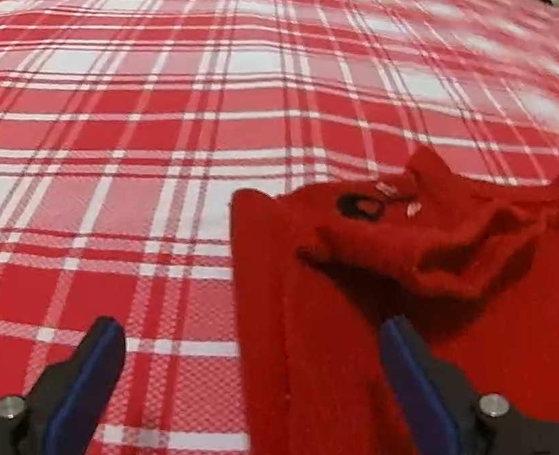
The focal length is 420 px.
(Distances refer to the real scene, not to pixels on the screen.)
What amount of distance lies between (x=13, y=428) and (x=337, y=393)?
116mm

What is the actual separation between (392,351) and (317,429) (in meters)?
0.05

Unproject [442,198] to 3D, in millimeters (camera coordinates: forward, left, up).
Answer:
(233, -97, 17)

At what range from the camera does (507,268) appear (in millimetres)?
200

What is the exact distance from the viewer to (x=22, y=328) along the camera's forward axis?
6.00 inches

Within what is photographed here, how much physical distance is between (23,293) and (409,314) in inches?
7.00

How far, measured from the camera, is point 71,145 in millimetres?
235

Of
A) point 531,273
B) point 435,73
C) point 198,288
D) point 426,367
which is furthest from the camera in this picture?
point 435,73

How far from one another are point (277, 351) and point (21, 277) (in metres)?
0.12

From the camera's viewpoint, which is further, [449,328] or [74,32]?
[74,32]

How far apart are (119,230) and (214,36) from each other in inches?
9.93

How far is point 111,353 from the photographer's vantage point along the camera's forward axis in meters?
0.10

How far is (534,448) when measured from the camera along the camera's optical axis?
6.7cm

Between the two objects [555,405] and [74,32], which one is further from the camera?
[74,32]

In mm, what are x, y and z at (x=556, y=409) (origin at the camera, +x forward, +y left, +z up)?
(154, -136, -89)

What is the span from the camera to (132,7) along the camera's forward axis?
407 mm

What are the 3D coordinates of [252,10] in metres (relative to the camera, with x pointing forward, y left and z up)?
(0.431, 0.028, 0.250)

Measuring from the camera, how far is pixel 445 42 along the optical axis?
1.516 feet

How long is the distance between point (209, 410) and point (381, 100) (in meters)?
0.27

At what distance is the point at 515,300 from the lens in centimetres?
19.5

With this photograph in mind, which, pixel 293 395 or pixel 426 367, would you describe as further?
pixel 293 395

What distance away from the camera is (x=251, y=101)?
29.2 centimetres

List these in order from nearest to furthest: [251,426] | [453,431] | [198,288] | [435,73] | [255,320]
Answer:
[453,431] → [251,426] → [255,320] → [198,288] → [435,73]
